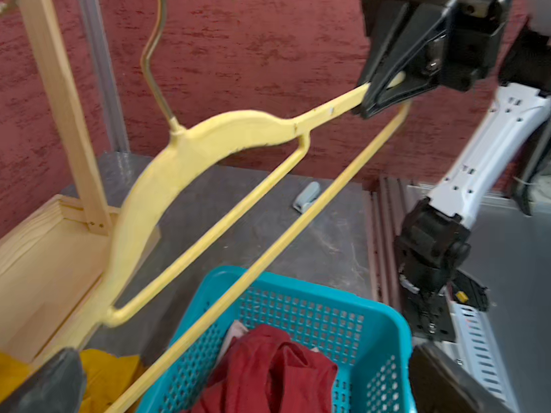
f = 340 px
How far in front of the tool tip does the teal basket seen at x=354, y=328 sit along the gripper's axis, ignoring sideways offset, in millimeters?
That'd be 242 millimeters.
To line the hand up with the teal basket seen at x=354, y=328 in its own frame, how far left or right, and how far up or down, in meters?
It's 0.14 meters right and 0.28 meters down.
